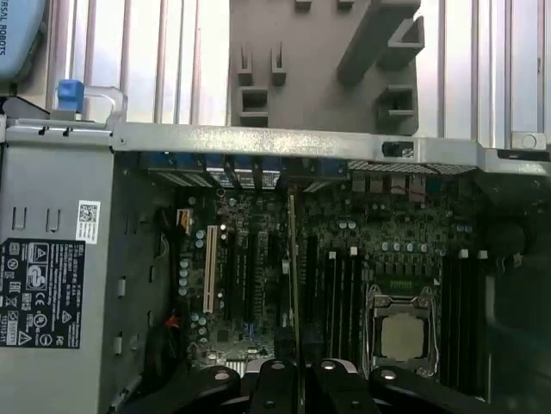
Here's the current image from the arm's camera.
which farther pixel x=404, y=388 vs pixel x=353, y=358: Pixel x=353, y=358
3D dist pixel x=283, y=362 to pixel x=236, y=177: 18 cm
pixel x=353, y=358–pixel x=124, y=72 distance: 39 cm
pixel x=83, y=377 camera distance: 20 cm
